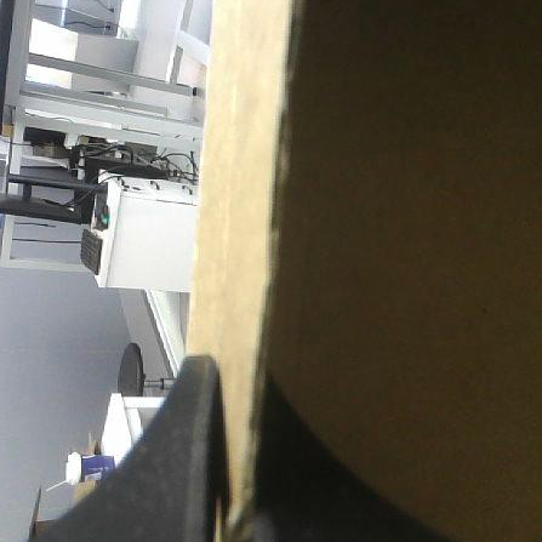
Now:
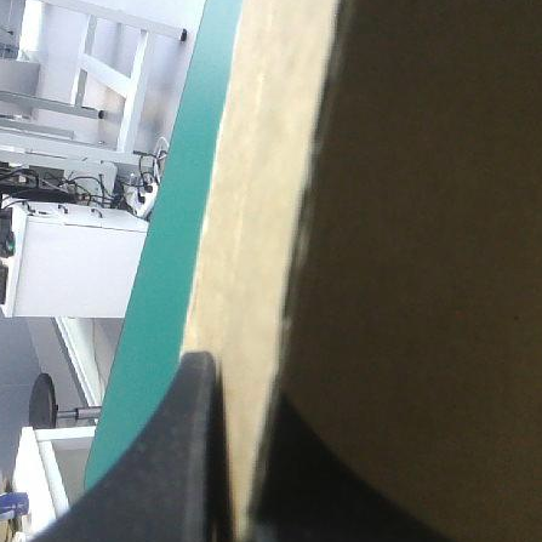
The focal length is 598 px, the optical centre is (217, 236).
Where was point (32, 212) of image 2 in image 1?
[126, 188]
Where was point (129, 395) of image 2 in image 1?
hidden
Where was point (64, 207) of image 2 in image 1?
[156, 184]
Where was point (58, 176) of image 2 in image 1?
[152, 152]
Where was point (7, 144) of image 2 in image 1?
[105, 121]
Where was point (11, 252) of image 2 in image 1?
[106, 225]
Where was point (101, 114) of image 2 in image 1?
[194, 91]
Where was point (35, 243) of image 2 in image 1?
[128, 217]
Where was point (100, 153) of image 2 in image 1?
[191, 130]
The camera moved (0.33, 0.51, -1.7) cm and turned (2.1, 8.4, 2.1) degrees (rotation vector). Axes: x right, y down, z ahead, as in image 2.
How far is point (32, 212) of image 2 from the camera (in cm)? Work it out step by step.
Same point in image 1: (126, 188)
Lens distortion: small
With the camera's turn undone = (126, 188) rotated by (-2.1, -8.4, -2.1) degrees = (33, 214)
Disparity in y = 214 - 212 = 2 px, too small to triangulate
Estimated depth ~ 247.1 cm
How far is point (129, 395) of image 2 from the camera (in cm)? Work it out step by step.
Same point in image 1: hidden, so can't triangulate
Estimated depth ~ 60.8 cm
